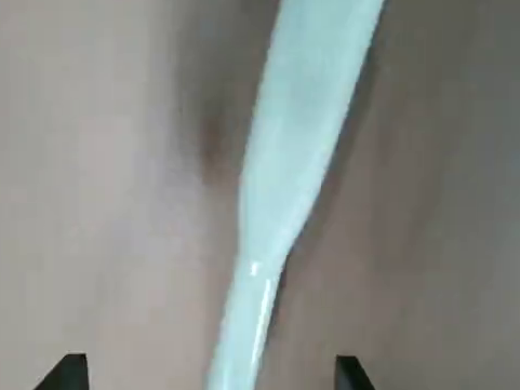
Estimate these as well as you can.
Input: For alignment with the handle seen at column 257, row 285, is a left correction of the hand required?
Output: no
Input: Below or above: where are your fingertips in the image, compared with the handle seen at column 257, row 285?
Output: The fingertips appear below the handle seen at column 257, row 285 in the image.
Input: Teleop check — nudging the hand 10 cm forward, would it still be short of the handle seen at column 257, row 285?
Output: no
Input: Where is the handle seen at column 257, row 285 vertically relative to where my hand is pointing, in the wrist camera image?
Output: Just 1.4 cm up.
